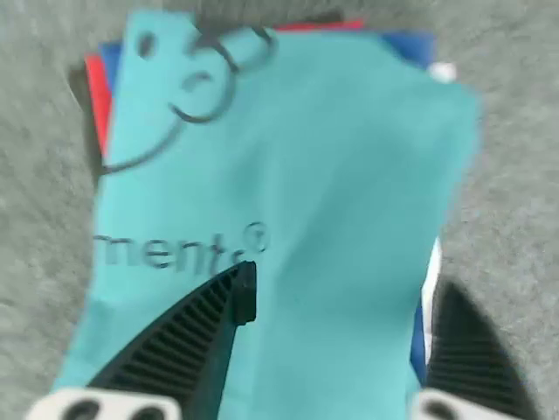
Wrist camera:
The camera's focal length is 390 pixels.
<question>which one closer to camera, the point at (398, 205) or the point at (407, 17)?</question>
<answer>point at (398, 205)</answer>
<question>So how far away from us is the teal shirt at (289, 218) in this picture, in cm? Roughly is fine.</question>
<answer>16</answer>
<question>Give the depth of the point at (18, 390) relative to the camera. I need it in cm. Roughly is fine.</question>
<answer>24</answer>
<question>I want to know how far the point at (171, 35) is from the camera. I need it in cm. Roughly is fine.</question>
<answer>17</answer>
